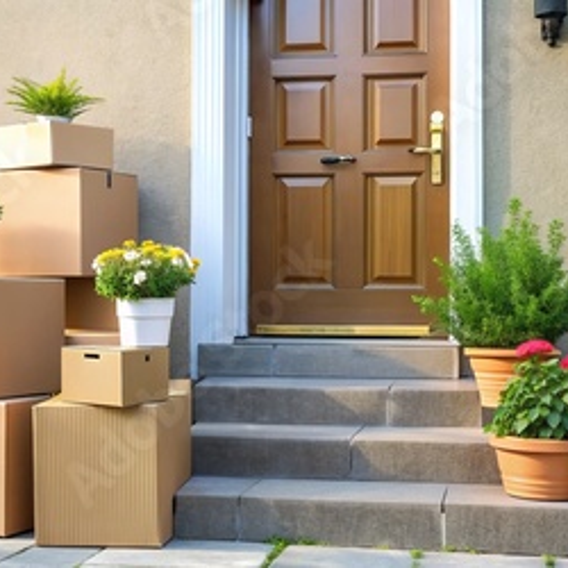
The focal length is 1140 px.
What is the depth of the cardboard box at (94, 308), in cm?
503.5
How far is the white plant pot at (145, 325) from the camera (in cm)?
447.7
